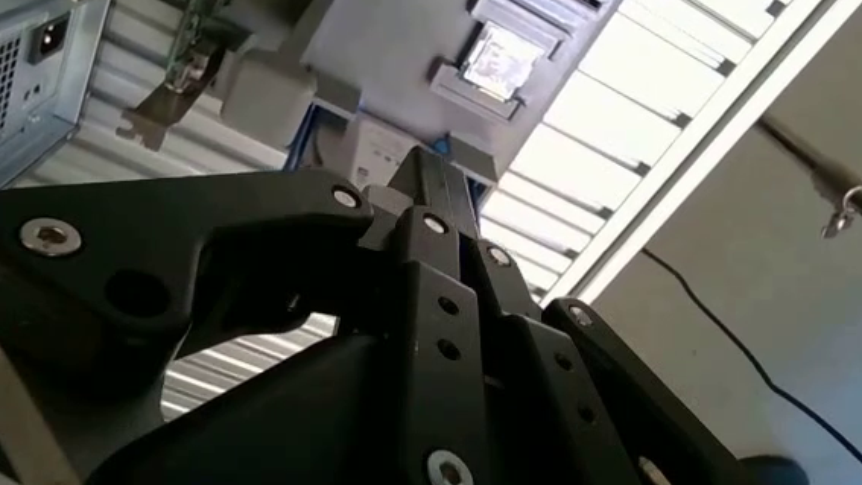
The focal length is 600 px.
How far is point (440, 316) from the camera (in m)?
0.09
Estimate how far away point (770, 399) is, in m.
1.69
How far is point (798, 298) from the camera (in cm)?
148.5
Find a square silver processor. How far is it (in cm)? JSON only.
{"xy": [500, 64], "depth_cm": 34.0}
